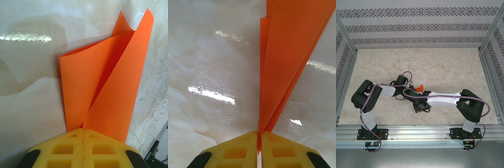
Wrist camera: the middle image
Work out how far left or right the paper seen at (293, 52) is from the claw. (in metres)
Roughly 0.022 m to the right for the paper seen at (293, 52).
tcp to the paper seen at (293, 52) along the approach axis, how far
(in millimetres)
22 mm from the fingertips.
